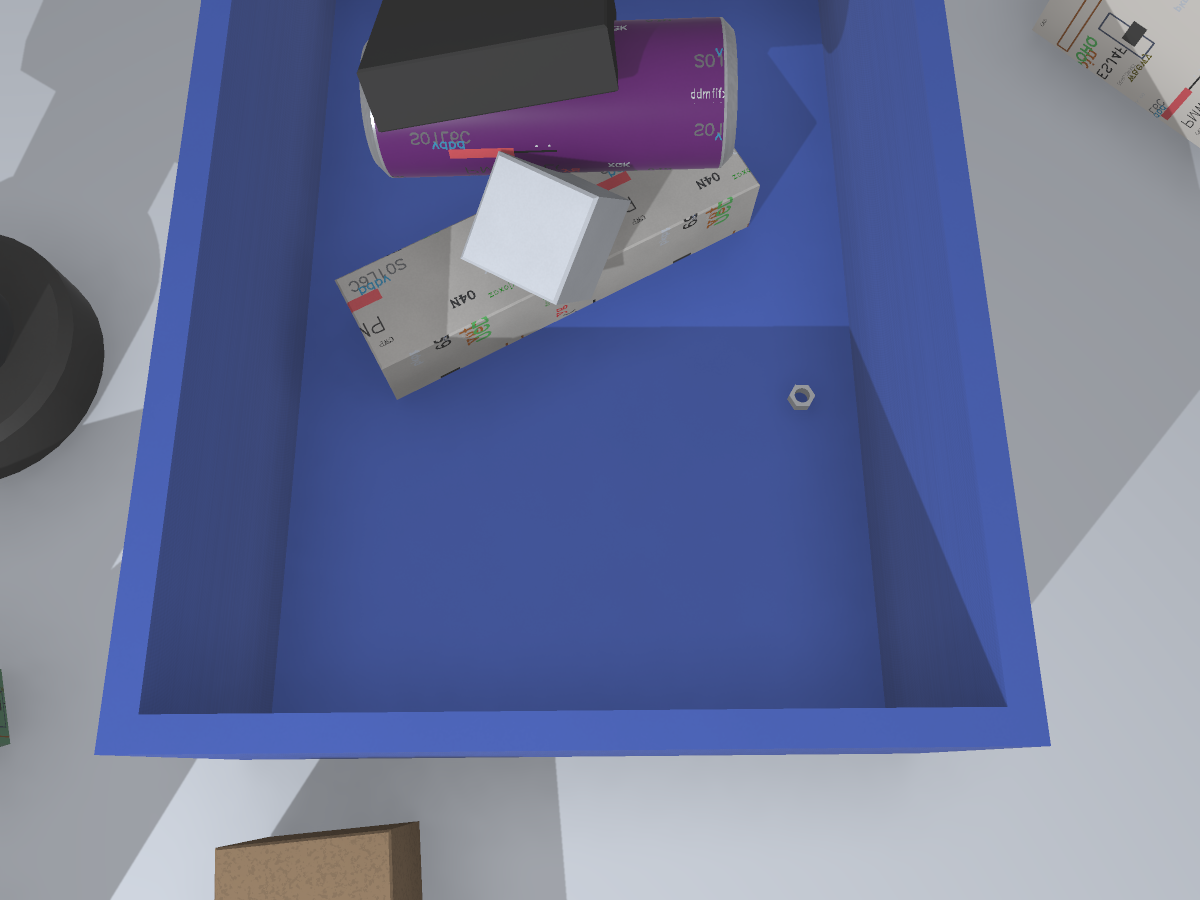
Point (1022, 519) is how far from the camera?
414 millimeters

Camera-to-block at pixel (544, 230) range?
357 millimeters

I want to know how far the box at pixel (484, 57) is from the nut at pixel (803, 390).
190 millimeters

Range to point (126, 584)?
282 millimeters

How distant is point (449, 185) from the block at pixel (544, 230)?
120 millimeters

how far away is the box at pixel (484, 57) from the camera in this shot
326 millimeters

